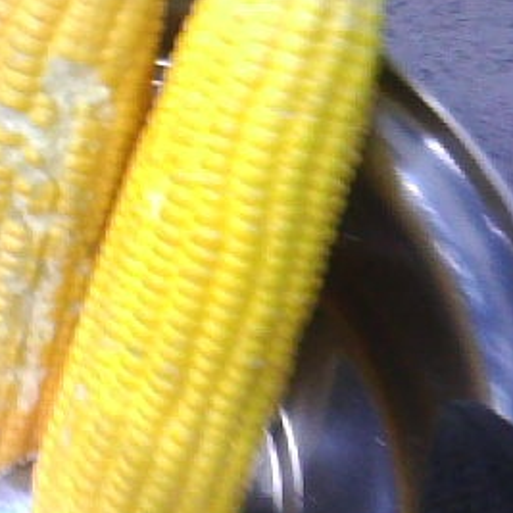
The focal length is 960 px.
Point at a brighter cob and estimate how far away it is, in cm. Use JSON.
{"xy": [227, 212], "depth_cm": 18.9}
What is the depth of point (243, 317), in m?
0.195
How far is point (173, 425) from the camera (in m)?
0.203
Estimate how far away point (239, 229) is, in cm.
18.9
